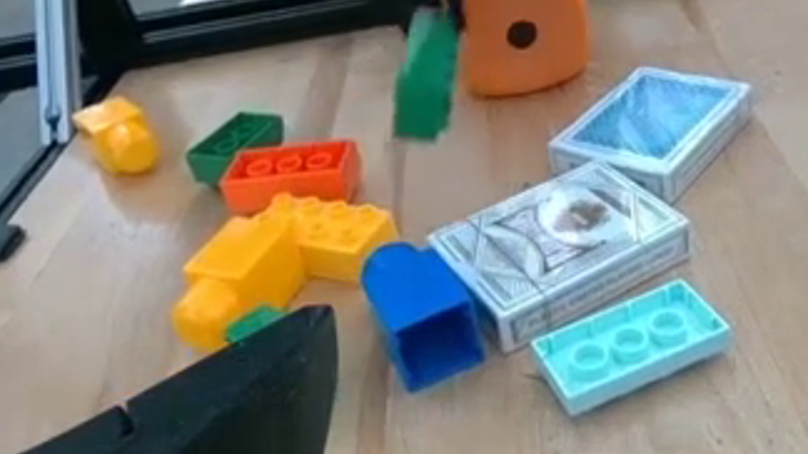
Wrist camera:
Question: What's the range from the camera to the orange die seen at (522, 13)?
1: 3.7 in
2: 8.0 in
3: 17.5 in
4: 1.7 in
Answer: 3

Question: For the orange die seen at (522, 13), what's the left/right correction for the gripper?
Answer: 0.2 in left.

